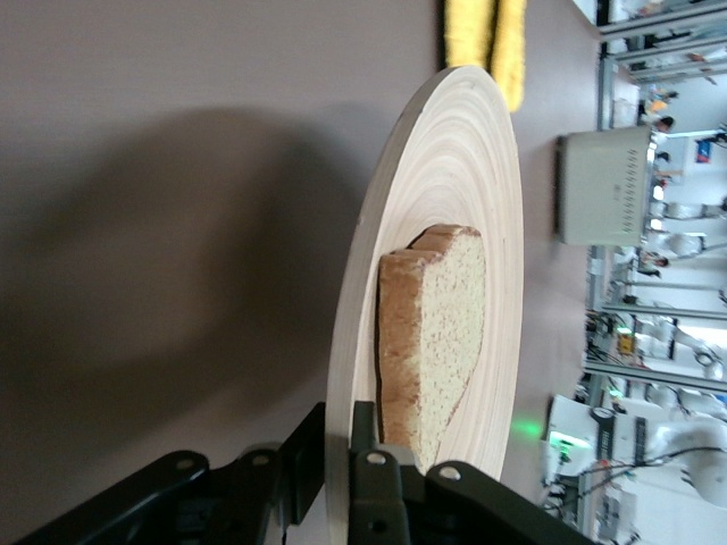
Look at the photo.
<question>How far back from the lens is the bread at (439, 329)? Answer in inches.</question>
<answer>7.8 in</answer>
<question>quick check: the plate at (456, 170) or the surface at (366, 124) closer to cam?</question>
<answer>the plate at (456, 170)</answer>
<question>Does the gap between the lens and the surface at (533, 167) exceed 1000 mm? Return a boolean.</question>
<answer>false</answer>
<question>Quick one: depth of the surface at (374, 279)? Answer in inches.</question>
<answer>6.5 in</answer>
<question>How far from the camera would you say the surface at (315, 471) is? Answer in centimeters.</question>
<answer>13.2 cm</answer>
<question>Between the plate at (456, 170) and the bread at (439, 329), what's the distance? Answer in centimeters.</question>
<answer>9.8 cm</answer>
